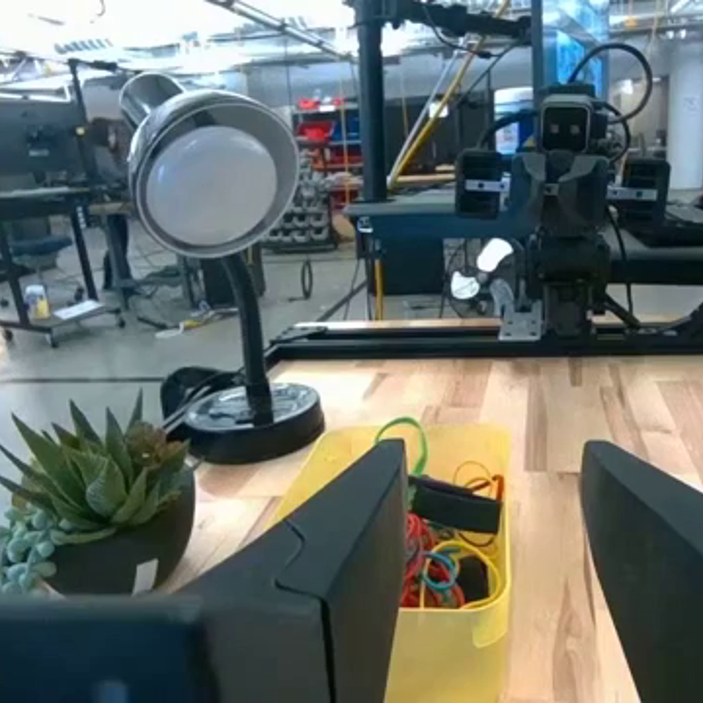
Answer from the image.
<question>Side offset from my fingertips to the small potted plant?
A. left 19.7 centimeters B. right 19.7 centimeters</question>
<answer>A</answer>
<question>How far are you from the yellow translucent bin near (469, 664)? Measure from the fingertips.
A. 19.3 centimeters B. 12.1 centimeters C. 30.8 centimeters D. 49.3 centimeters</question>
<answer>A</answer>
<question>wrist view, how much up or down to line the jaws with the small potted plant?
A. down 14.4 centimeters B. up 14.4 centimeters</question>
<answer>A</answer>
